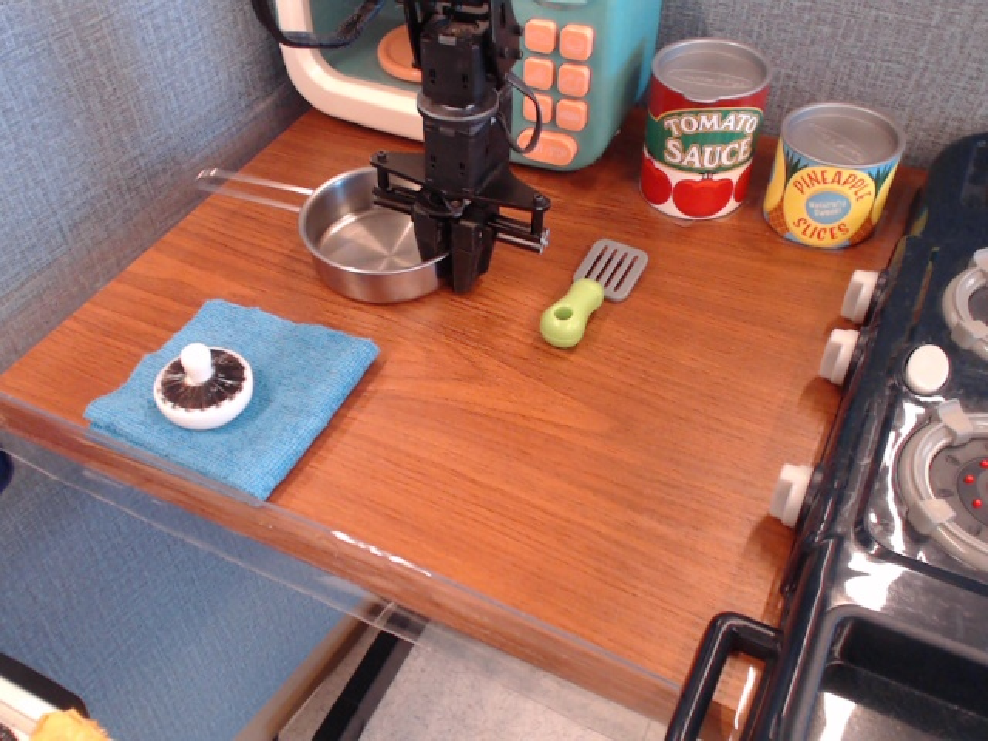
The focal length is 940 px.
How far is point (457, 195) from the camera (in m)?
0.478
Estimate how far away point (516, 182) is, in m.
0.486
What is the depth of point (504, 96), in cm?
47.2
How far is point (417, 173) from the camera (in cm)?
49.1
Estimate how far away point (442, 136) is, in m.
0.461
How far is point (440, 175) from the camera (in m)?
0.476
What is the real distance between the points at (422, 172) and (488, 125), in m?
0.047
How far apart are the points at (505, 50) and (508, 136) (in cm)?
6.2
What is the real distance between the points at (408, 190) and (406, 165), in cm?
1.9
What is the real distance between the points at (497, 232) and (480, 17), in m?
0.106
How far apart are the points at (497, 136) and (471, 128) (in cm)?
3.3
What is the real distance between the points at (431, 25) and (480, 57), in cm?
2.9
